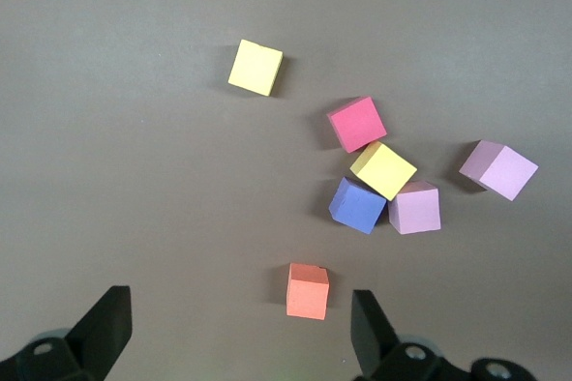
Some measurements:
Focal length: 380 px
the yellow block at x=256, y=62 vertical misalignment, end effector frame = 0.176 metres up
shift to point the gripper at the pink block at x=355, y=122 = 0.137 metres right, 0.094 metres up
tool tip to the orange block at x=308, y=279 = 0.445 metres
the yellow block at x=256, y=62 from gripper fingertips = 0.411 metres
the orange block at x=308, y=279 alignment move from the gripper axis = 0.077 metres right, 0.151 metres down
